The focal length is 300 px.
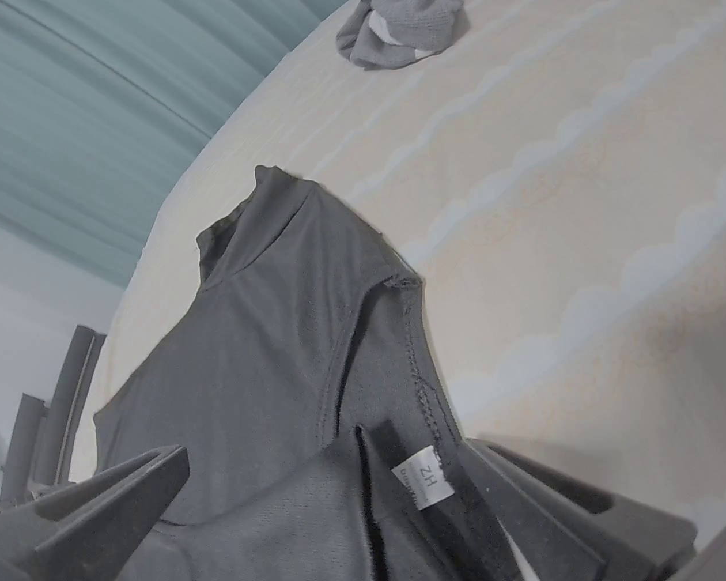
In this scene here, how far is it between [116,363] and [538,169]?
778mm

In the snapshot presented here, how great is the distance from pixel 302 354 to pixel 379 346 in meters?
0.052

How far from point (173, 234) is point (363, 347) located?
2.289 ft

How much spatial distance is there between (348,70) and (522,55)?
0.260 metres

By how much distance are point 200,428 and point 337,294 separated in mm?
160

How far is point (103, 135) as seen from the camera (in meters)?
1.148

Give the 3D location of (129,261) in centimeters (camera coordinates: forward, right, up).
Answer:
(188.4, -180.7, 24.4)

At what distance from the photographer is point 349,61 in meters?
0.366

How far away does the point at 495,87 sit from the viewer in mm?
168

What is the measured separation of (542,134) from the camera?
0.445 feet

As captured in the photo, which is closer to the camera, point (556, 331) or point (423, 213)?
point (556, 331)

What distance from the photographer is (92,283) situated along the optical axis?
5.999ft

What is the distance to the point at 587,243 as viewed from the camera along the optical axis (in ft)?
0.343

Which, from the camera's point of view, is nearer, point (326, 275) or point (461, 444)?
point (461, 444)

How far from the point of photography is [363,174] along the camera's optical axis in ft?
0.706

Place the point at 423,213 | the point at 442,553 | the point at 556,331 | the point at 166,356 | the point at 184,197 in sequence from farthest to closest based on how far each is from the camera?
1. the point at 184,197
2. the point at 166,356
3. the point at 423,213
4. the point at 556,331
5. the point at 442,553

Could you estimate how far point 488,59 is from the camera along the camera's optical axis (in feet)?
0.607

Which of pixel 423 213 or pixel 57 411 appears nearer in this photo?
pixel 423 213

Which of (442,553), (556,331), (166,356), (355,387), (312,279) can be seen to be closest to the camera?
(442,553)

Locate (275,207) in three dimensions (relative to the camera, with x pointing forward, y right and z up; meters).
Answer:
(0.264, -0.080, 0.078)

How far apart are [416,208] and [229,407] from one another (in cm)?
18.2

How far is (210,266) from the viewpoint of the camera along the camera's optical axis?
0.312m

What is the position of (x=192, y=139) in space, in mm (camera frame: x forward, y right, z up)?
(1308, -873, 810)
